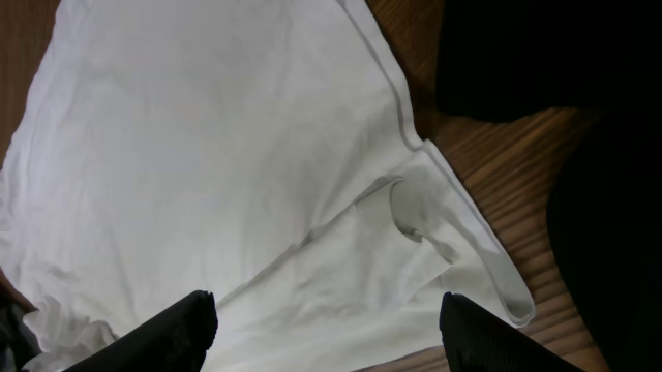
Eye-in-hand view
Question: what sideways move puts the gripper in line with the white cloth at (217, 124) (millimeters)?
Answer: About 74 mm left, I think.

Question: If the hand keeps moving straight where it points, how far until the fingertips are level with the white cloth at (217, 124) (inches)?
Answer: Close to 5.7 in.

